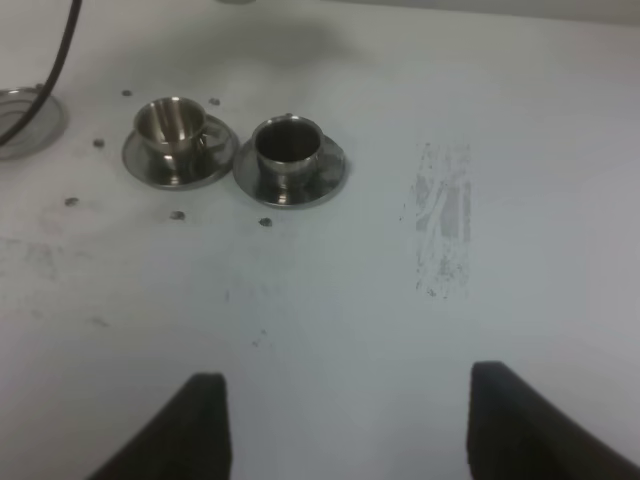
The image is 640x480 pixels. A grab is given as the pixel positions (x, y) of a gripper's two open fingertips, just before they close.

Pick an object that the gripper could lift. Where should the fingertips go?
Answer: [[138, 178], [237, 137]]

